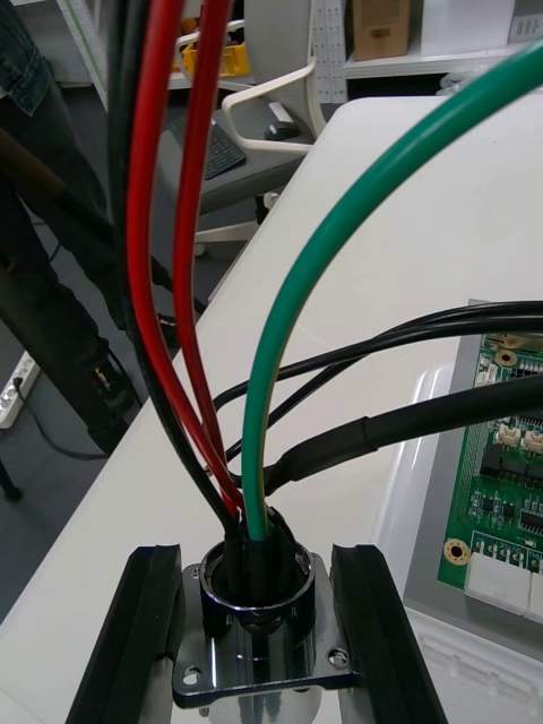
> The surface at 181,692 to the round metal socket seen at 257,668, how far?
1.5 centimeters.
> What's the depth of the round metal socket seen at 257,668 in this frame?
8.4 centimeters.
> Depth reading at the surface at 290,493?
34.5 centimeters.
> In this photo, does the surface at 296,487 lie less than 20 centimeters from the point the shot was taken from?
No.
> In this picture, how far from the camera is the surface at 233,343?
45.8 centimeters.
